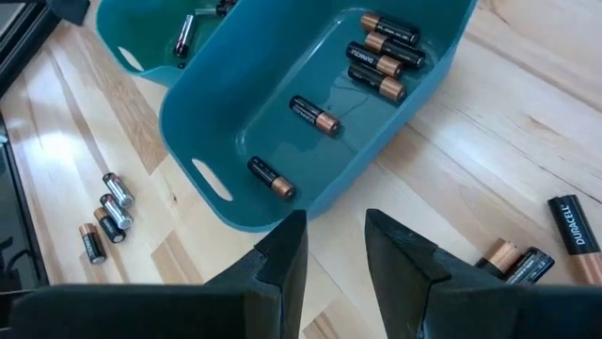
1. Tell me the distance between the camera and the spot at [338, 114]. Use cm. Answer in JSON.
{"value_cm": 25.2}
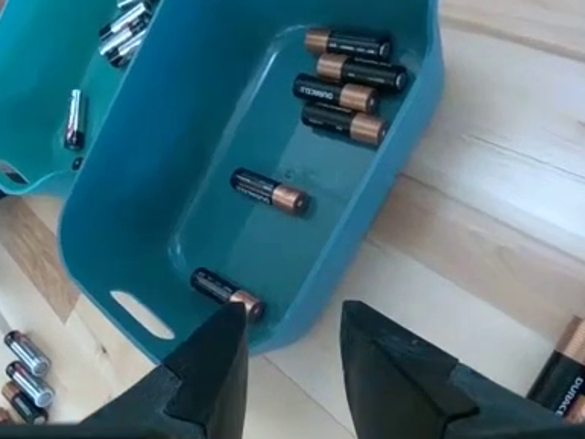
2. Tell me the distance between the camera and the spot at [128, 176]. Use cm. Answer in JSON.
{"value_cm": 27.8}
